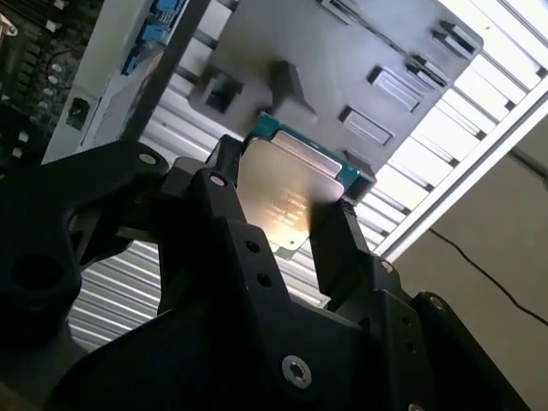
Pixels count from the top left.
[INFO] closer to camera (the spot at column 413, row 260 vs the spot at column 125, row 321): the spot at column 125, row 321
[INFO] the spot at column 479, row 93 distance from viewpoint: 15.5 in
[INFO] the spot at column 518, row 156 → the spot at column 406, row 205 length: 13.4 in
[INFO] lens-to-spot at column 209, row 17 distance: 13.7 in
